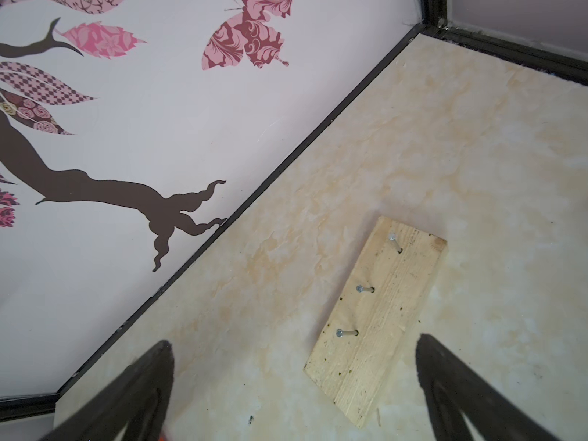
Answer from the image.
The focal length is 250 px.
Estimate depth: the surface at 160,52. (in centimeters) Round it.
34 cm

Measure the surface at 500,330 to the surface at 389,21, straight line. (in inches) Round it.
19 in

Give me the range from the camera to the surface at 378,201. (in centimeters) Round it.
37 cm

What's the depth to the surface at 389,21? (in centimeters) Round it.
45 cm

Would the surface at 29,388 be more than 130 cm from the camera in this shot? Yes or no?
no

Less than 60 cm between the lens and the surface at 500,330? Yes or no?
yes

